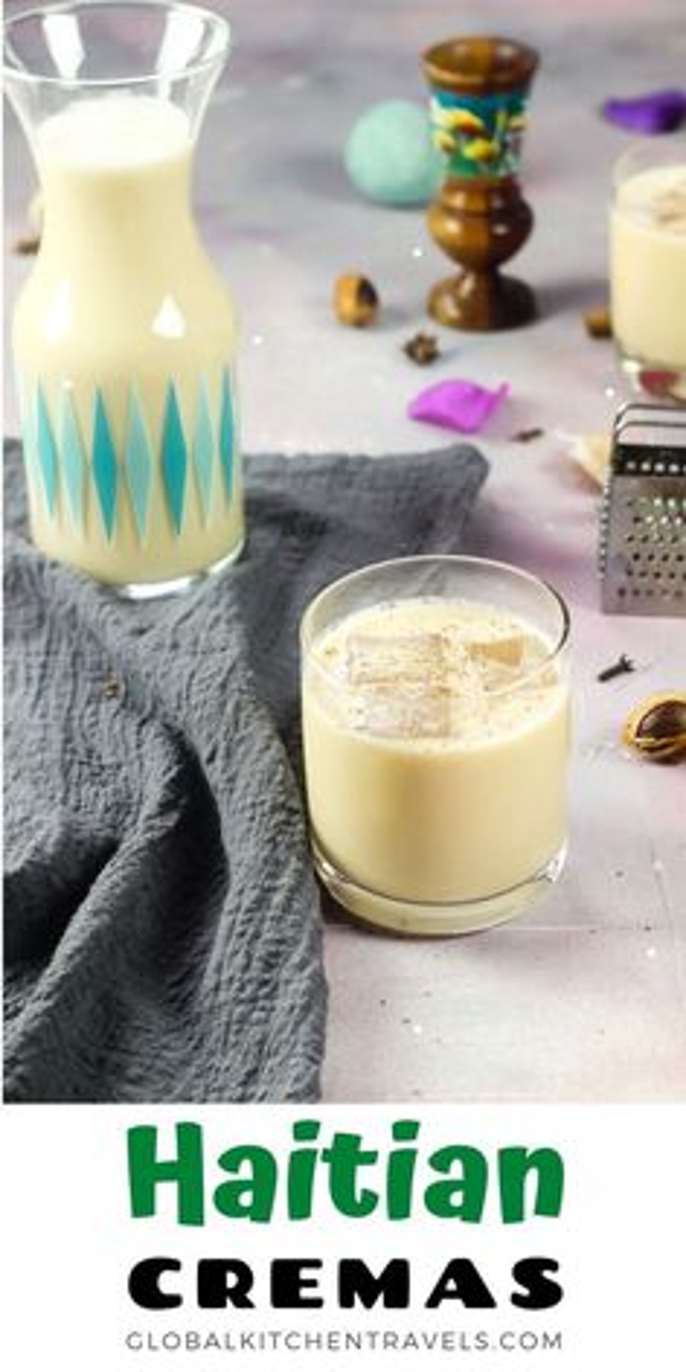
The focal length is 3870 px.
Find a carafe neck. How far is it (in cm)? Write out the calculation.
Position in the image: (117, 210)
Endpoints: (45, 216), (190, 204)
Span in the image = sqrt((190 - 45)**2 + (216 - 204)**2) = 145 px
Real span ~ 4.9 cm
Depth = focal length * real span / span in the image = 3870 * 4.9 / 145 = 130.8 cm
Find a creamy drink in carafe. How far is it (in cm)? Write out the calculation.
Position in the image: (126, 350)
Endpoints: (109, 94), (143, 582)
Span in the image = sqrt((143 - 109)**2 + (582 - 94)**2) = 489 px
Real span ~ 16.9 cm
Depth = focal length * real span / span in the image = 3870 * 16.9 / 489 = 133.7 cm
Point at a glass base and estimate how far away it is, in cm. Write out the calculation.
Position in the image: (434, 914)
Endpoints: (338, 902), (556, 879)
Span in the image = sqrt((556 - 338)**2 + (902 - 879)**2) = 219 px
Real span ~ 6.8 cm
Depth = focal length * real span / span in the image = 3870 * 6.8 / 219 = 120.2 cm
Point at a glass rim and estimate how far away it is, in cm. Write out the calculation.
Position in the image: (452, 562)
Endpoints: (312, 600), (568, 611)
Span in the image = sqrt((568 - 312)**2 + (611 - 600)**2) = 256 px
Real span ~ 8.2 cm
Depth = focal length * real span / span in the image = 3870 * 8.2 / 256 = 124.0 cm
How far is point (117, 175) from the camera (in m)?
1.304
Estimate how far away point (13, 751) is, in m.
1.297
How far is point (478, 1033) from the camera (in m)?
1.174
